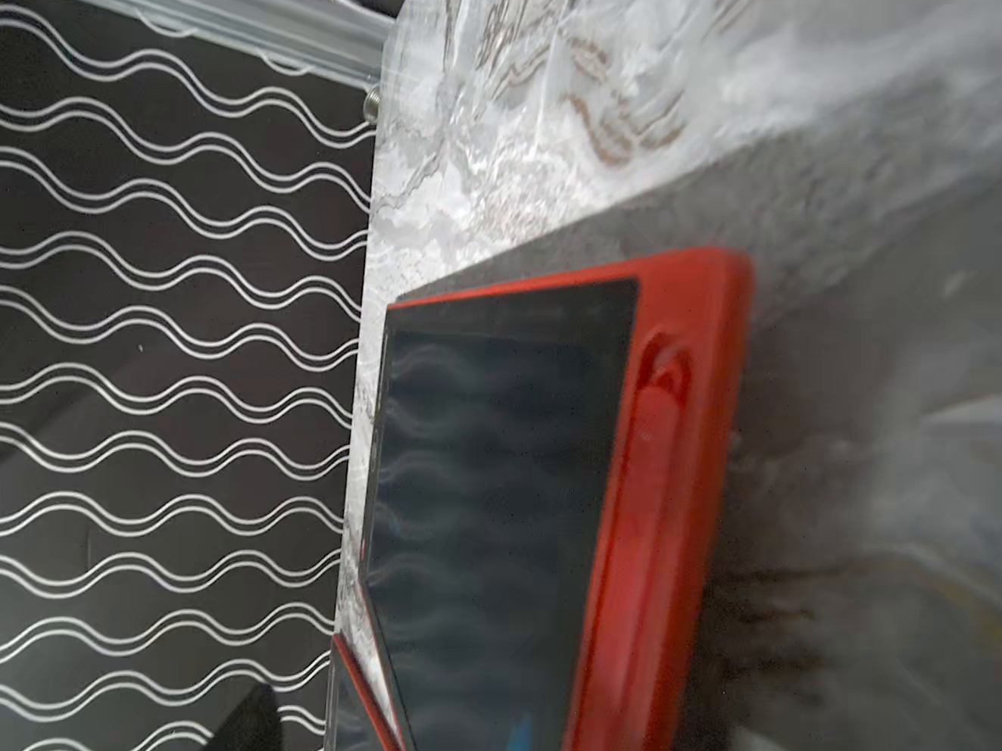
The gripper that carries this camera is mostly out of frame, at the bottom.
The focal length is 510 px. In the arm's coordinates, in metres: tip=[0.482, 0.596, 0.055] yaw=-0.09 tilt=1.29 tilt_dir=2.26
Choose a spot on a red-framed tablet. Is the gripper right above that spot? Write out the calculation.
Red-framed tablet: at (574, 400)
Going straight down, the gripper lands at: (538, 708)
Error right in the image ~ 0.022 m
Error up in the image ~ 0.054 m
Image right, in the arm's axes = (cos(yaw), sin(yaw)) = (cos(-0.09), sin(-0.09)) = (0.996, -0.090)
Image up, in the arm's axes = (-sin(yaw), cos(yaw)) = (0.090, 0.996)
Move = error right * image right + error up * image up = 0.022 * (0.996, -0.090) + 0.054 * (0.090, 0.996) = (0.027, 0.052) m
Goal = tip + move = (0.482, 0.596) + (0.027, 0.052) = (0.509, 0.648) m
Length of the move = sqrt(0.027**2 + 0.052**2) = 0.059 m
Lined up (within 0.02 m)? 0.059 >= 0.02, so no
